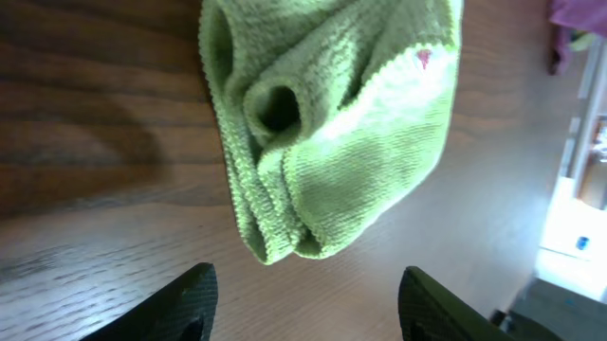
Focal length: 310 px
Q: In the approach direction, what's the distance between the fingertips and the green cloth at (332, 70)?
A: 33mm
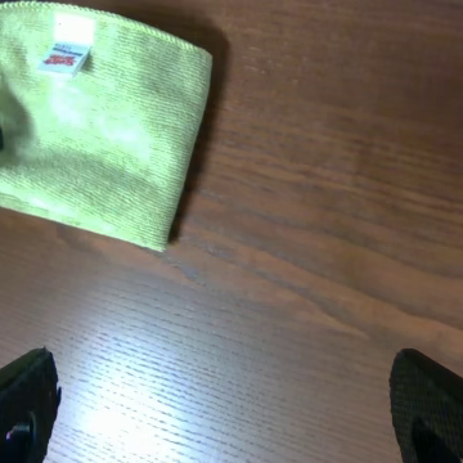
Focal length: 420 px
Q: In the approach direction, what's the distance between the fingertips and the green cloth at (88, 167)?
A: 174mm
